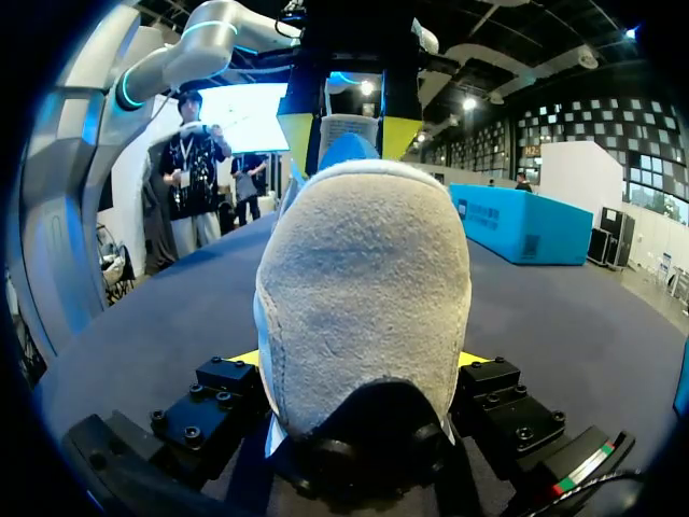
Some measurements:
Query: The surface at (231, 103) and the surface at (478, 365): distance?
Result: Around 2149 mm.
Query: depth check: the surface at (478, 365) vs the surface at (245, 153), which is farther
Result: The surface at (245, 153).
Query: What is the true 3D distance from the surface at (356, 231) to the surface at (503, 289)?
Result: Around 292 mm.
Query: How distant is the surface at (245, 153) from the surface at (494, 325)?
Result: Around 1966 mm.
